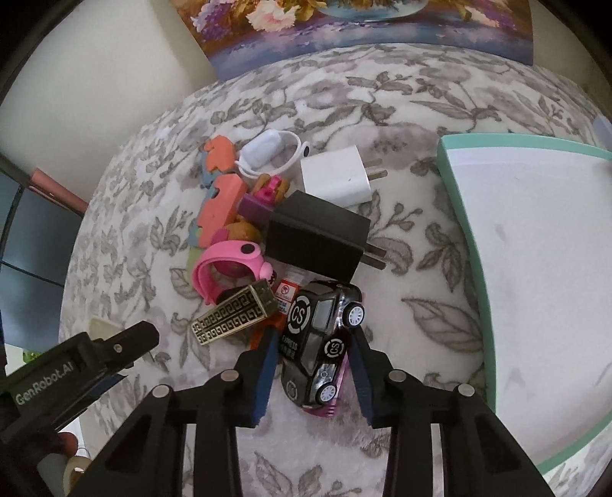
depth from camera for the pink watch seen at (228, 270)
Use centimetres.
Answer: Approx. 15.3 centimetres
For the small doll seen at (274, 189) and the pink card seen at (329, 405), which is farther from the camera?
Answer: The small doll
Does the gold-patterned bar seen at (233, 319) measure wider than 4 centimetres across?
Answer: No
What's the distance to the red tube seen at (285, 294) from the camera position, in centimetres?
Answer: Approx. 13.9 centimetres
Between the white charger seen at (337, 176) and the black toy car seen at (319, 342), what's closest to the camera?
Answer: The black toy car
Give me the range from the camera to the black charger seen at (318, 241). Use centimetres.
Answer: Approx. 11.7 centimetres
